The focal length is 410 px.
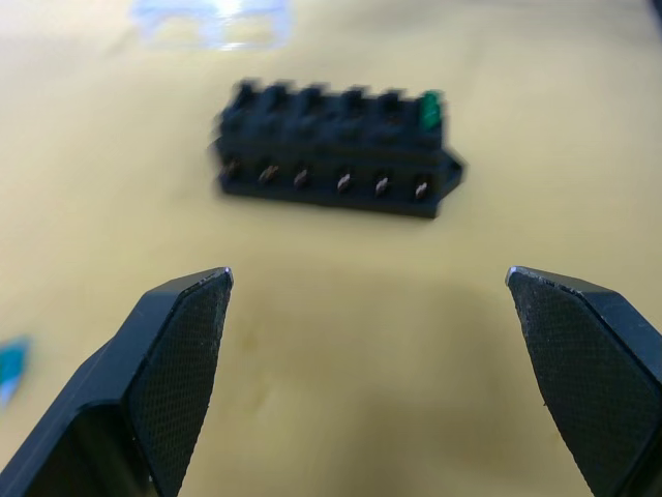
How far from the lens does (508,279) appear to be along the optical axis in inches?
4.08

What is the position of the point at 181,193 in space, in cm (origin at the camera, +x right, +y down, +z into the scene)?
(-6.4, -2.3, 18.1)

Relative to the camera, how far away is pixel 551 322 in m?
0.084

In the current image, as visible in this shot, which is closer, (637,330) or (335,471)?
(637,330)

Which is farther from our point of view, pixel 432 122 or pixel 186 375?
pixel 432 122

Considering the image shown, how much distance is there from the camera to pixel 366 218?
0.167 metres

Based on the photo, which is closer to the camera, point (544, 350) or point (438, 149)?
point (544, 350)

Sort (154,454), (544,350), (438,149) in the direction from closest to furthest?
(154,454) < (544,350) < (438,149)

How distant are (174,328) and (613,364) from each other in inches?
2.88

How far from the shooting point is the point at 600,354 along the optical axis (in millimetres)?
68

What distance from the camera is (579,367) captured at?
0.073m

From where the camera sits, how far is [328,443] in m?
0.102

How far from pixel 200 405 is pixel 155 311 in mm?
23

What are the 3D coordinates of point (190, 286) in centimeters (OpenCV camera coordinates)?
(-2.6, 0.8, 8.0)

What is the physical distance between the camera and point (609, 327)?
0.066m

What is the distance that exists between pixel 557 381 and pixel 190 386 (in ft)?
0.239

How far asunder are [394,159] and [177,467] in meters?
0.123

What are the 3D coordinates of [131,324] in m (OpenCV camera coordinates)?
(-0.032, 0.013, 0.067)

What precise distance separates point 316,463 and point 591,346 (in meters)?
0.067

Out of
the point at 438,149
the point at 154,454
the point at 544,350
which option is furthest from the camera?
the point at 438,149

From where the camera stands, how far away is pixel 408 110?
0.164 metres

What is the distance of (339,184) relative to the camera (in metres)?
0.163

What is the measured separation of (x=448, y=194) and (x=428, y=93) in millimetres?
42
